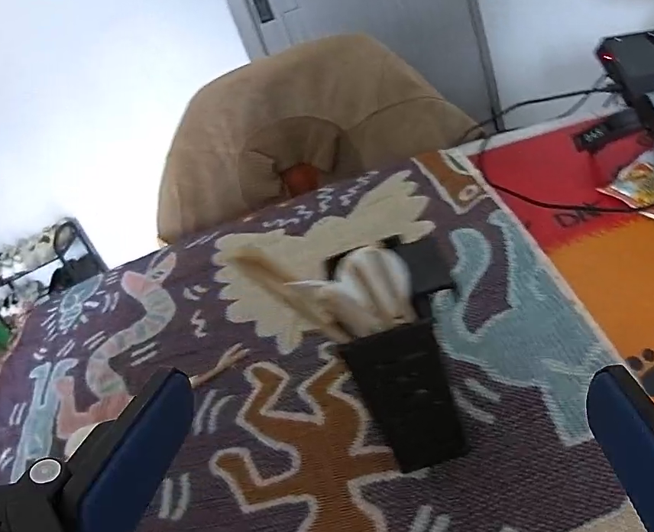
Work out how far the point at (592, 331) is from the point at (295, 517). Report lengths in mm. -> Around 239 mm.
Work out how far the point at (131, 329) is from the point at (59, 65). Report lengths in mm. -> Around 1593 mm.
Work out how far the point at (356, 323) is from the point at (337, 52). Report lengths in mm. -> Around 622 mm.
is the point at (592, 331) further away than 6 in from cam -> Yes.
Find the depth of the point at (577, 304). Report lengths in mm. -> Estimated at 318 mm.
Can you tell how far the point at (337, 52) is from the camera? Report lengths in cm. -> 70.1 cm or so.
